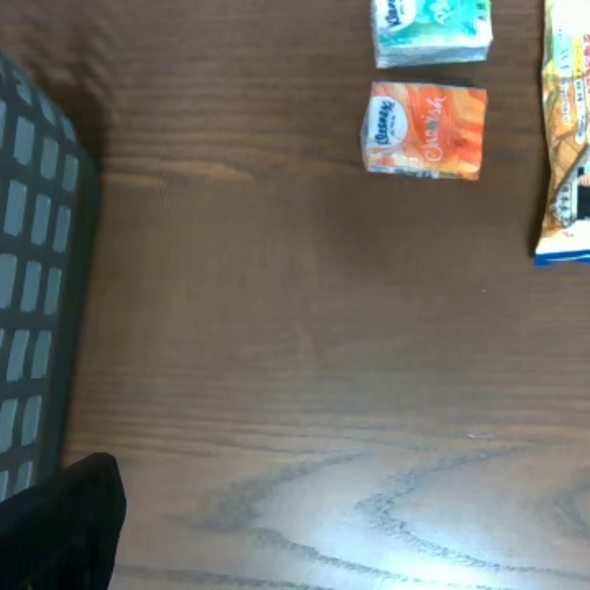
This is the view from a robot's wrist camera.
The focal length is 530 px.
Q: For a two-finger grasp, how wide is the small orange packet at pixel [425, 120] in centimetres?
A: 7.2
